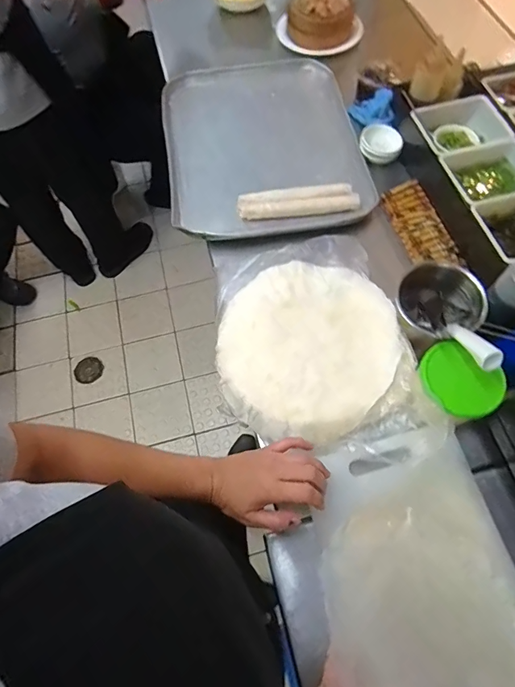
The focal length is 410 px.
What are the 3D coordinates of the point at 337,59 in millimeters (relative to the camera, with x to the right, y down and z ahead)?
(189, -668, 955)

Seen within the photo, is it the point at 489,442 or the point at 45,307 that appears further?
the point at 45,307

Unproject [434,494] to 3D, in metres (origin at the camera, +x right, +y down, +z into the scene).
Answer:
(0.220, 0.187, 0.503)

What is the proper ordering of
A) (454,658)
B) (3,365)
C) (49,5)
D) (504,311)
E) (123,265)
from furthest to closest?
(123,265)
(3,365)
(49,5)
(504,311)
(454,658)

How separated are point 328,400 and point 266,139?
1.771 feet

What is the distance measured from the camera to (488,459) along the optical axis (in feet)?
1.760

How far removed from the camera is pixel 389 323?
561 mm

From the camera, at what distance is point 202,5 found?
1.563 meters

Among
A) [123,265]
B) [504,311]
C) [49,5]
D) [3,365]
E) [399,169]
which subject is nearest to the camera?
[504,311]

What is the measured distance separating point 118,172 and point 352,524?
165.8 centimetres

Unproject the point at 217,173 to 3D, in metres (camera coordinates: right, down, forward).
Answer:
(-0.075, -0.319, 0.763)

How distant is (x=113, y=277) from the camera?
1.666 m

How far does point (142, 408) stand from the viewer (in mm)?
1438

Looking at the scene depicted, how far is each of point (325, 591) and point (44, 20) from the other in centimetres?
154.3

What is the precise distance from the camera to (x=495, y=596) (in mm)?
457

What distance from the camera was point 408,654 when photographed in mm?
445

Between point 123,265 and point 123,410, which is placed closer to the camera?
point 123,410

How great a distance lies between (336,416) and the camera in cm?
54.2

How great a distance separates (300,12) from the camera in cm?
86.1

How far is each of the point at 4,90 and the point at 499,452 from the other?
120.6cm

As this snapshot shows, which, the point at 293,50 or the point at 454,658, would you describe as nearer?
the point at 454,658

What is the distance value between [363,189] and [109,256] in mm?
1245

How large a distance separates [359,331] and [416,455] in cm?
17.8
